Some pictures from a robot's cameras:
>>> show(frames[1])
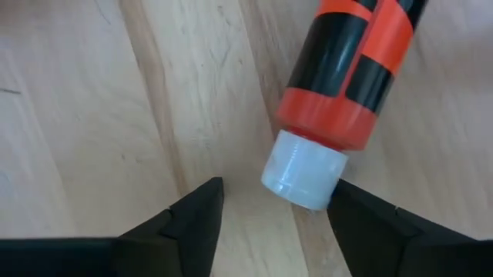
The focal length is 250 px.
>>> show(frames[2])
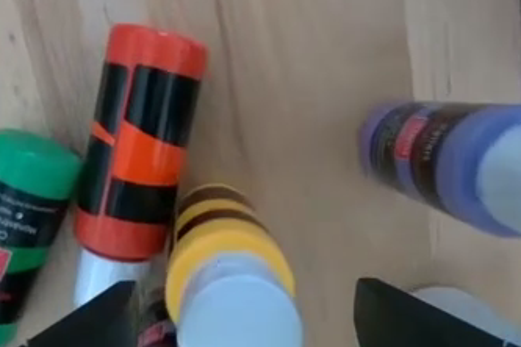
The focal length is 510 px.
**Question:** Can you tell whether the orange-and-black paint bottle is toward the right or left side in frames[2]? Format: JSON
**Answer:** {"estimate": "left"}

